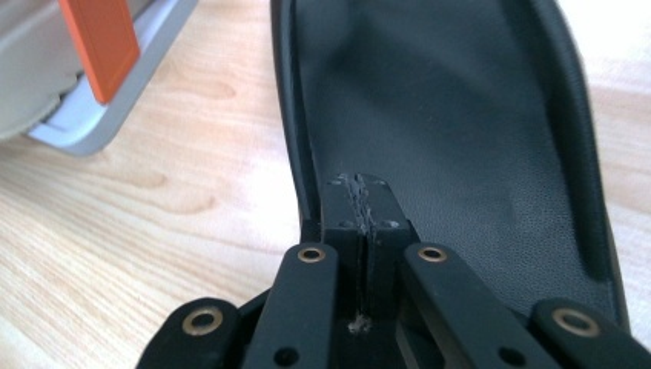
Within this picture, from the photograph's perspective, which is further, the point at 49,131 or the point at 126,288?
the point at 49,131

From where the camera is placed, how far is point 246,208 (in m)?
0.155

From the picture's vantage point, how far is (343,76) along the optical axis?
164 millimetres

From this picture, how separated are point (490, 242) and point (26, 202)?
0.241 metres

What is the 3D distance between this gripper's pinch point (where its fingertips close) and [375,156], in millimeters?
35

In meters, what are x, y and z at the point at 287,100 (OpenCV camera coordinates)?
(-0.017, -0.040, 0.159)

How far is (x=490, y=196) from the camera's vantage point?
0.112 metres

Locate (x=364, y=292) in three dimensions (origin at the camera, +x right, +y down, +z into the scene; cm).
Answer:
(1.0, 2.7, 8.4)

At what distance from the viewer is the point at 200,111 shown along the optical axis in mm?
183

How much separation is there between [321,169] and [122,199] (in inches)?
4.39

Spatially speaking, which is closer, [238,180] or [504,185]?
[504,185]

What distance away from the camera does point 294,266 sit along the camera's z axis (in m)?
0.068

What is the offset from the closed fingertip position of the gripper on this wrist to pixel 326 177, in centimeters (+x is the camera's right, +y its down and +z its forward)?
(-0.8, -1.1, 2.7)

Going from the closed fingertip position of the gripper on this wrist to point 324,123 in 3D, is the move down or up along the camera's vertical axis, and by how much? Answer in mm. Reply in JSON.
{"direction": "up", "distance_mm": 37}

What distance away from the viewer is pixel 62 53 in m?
0.185

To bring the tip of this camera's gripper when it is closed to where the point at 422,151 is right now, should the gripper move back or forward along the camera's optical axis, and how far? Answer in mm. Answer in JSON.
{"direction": "forward", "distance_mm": 19}

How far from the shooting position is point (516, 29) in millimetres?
138

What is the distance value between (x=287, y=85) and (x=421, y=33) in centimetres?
6.8

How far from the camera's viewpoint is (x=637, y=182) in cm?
12.0

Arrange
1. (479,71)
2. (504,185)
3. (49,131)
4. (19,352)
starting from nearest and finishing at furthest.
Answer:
(504,185)
(479,71)
(19,352)
(49,131)

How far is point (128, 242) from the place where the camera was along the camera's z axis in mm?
165

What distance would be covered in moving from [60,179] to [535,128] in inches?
9.45

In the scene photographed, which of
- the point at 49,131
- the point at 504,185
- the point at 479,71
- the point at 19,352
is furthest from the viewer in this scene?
the point at 49,131

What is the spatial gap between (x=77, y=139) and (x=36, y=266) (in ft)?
0.230

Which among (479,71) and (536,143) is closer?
(536,143)

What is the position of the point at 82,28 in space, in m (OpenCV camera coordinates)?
(-0.118, -0.077, 0.161)

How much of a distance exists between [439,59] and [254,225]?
11.1 centimetres
